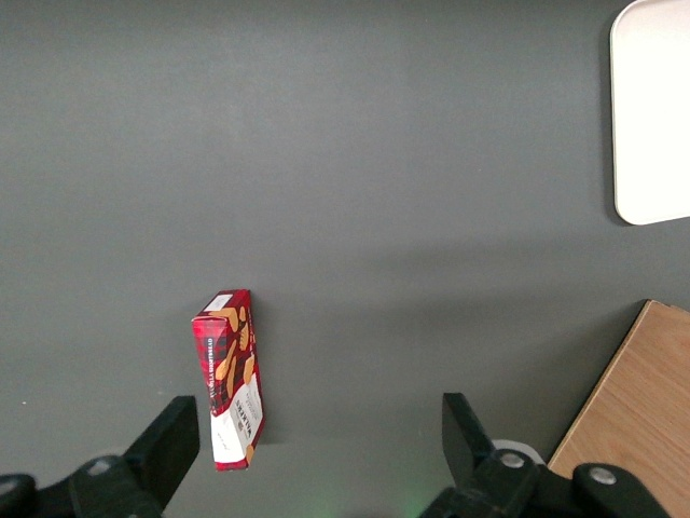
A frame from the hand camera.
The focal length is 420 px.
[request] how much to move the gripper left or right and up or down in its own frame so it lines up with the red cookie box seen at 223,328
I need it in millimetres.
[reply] The alignment correction needed for the red cookie box seen at 223,328 in gripper coordinates is 130 mm left and 75 mm down.
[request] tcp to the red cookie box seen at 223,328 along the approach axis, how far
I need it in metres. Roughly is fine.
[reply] The red cookie box seen at 223,328 is 0.31 m ahead.
